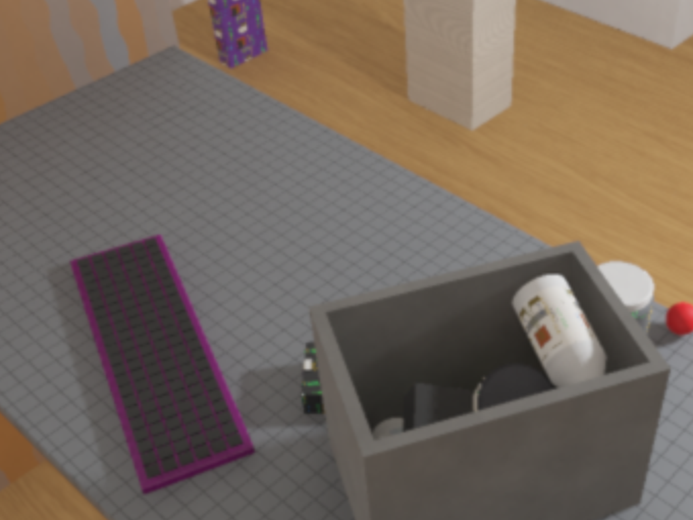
At what distance from the camera does the keyboard near (157,366) appear (inches)? Use a full sentence.
Measured from the camera, the keyboard near (157,366) is 47.2 in away.
what's the real distance the bottle near (559,331) to the keyboard near (157,366)
In inches, please. Use a full sentence.
As the crow flies, the bottle near (559,331) to the keyboard near (157,366) is 20.8 in.
The surface at (386,400) or the surface at (113,262), farther from camera? Use a full sentence.
In terms of distance to the camera, between the surface at (386,400) and the surface at (113,262) the larger belongs to the surface at (113,262).
Under 25 in from the camera, the bottle near (559,331)? True or false?
false
